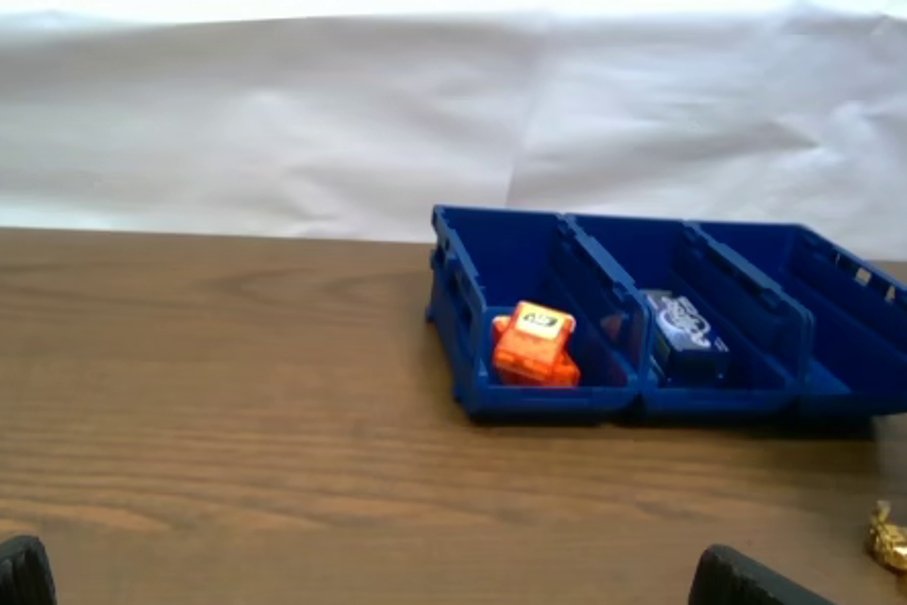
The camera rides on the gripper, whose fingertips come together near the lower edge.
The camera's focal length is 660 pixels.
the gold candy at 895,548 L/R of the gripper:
right
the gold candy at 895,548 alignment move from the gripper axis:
right: 10.0 in, down: 6.4 in
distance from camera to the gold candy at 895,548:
12.7 in
